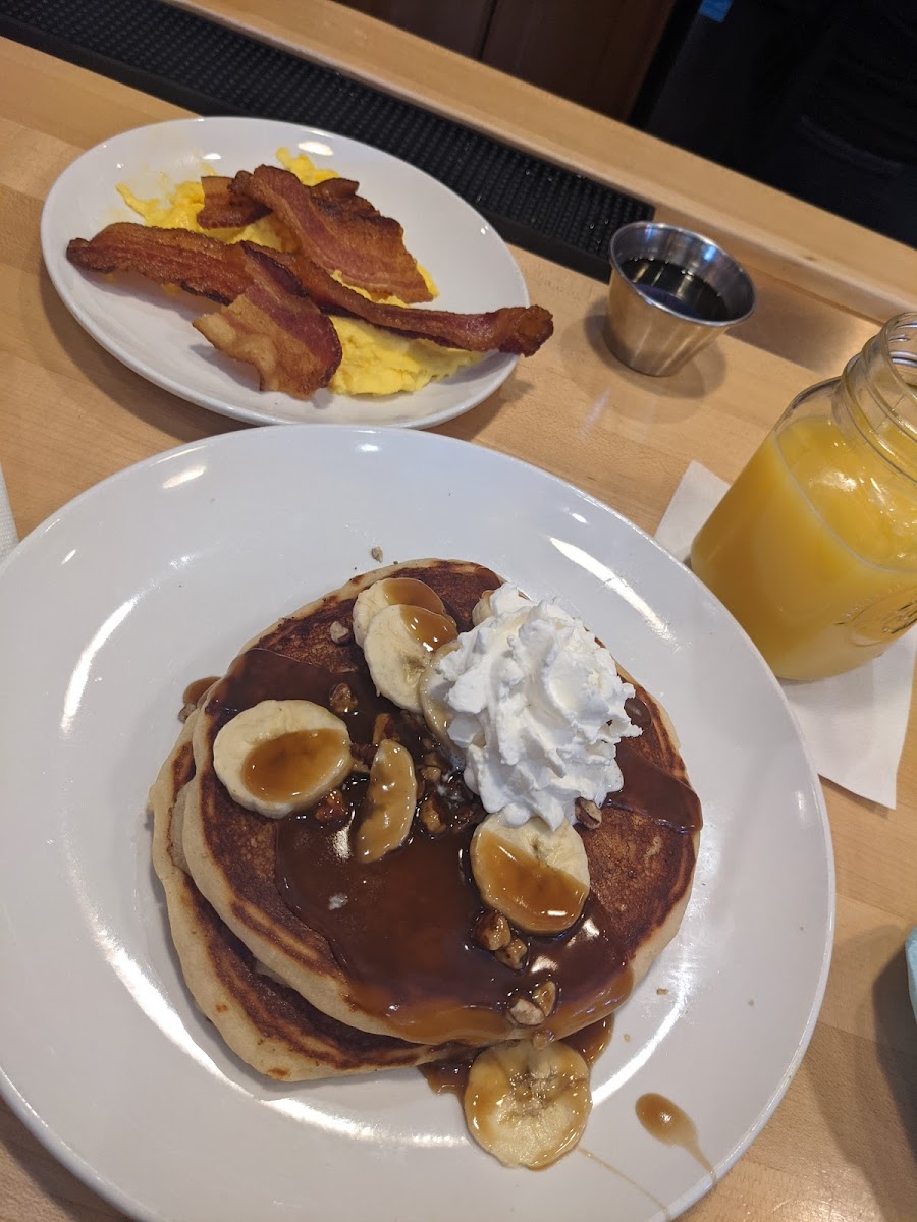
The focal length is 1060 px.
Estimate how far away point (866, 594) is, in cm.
40.5
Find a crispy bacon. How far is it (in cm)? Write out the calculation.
Location: (430, 323)
Endpoints: (245, 244), (543, 342)
Size in pixels = √((543 - 245)² + (342 - 244)²) = 314 px
Physical size ≈ 14.3 cm
Distance = focal length · physical size / size in pixels = 1060 · 14.3 / 314 = 48.3 cm
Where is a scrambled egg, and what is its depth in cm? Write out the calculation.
Location: (357, 336)
Endpoints: (120, 184), (430, 380)
Size in pixels = √((430 - 120)² + (380 - 184)²) = 367 px
Physical size ≈ 16.7 cm
Distance = focal length · physical size / size in pixels = 1060 · 16.7 / 367 = 48.2 cm
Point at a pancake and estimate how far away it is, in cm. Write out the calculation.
Location: (428, 882)
Endpoints: (197, 769), (659, 948)
Size in pixels = √((659 - 197)² + (948 - 769)²) = 495 px
Physical size ≈ 15.5 cm
Distance = focal length · physical size / size in pixels = 1060 · 15.5 / 495 = 33.2 cm
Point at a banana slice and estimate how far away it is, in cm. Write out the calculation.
Location: (281, 756)
Endpoints: (215, 769), (348, 743)
Size in pixels = √((348 - 215)² + (769 - 743)²) = 136 px
Physical size ≈ 4.3 cm
Distance = focal length · physical size / size in pixels = 1060 · 4.3 / 136 = 33.5 cm
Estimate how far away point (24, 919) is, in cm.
30.9
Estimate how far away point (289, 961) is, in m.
0.320
